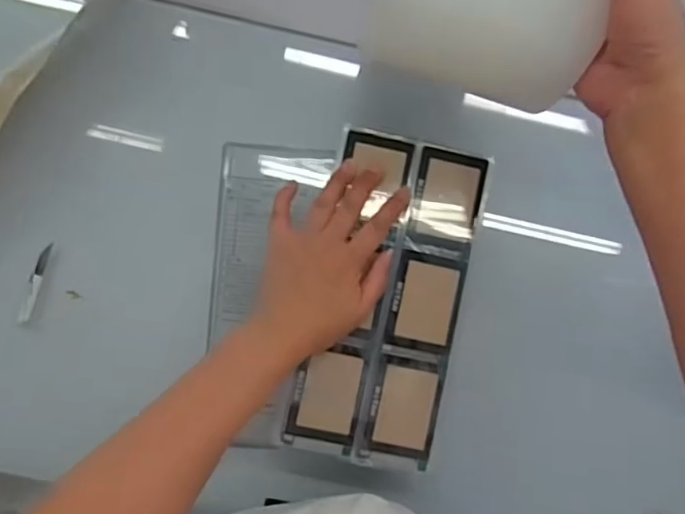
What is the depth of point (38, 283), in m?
0.55
